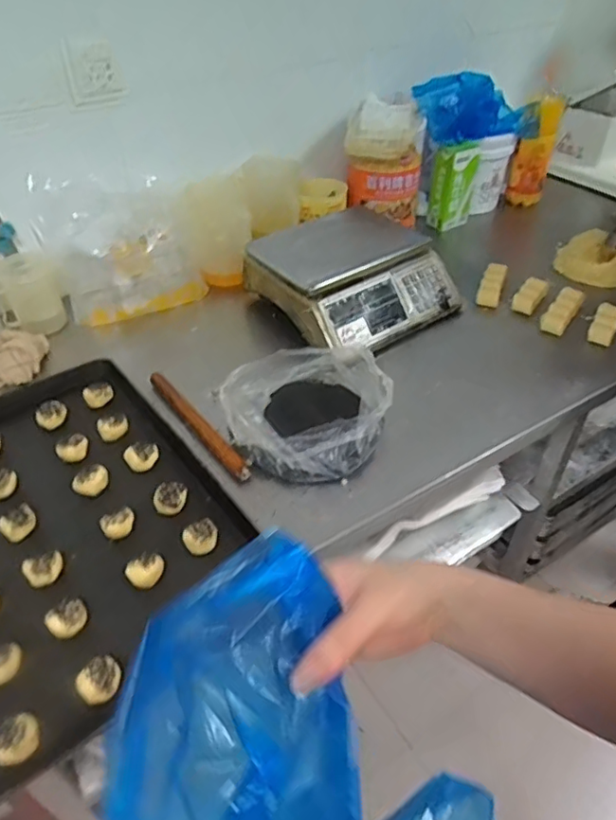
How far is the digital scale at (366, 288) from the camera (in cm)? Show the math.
Endpoints: (244, 284), (454, 284)
Real span ≈ 42.4 cm
Span in the image = 454 - 244 = 210 px
Focal length ≈ 580 px
Distance = focal length · real span / span in the image = 580 · 42.4 / 210 = 117.1 cm
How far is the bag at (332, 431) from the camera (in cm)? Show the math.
Endpoints: (218, 398), (393, 398)
Real span ≈ 27.7 cm
Span in the image = 393 - 218 = 175 px
Distance = focal length · real span / span in the image = 580 · 27.7 / 175 = 91.8 cm
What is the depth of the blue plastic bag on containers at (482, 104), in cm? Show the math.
Endpoints: (426, 130), (536, 117)
Real span ≈ 26.5 cm
Span in the image = √((536 - 426)² + (130 - 117)²) = 111 px
Distance = focal length · real span / span in the image = 580 · 26.5 / 111 = 138.5 cm
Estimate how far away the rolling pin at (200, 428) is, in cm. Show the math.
Endpoints: (151, 375), (248, 480)
Real span ≈ 23.3 cm
Span in the image = √((248 - 151)² + (480 - 375)²) = 143 px
Distance = focal length · real span / span in the image = 580 · 23.3 / 143 = 94.5 cm
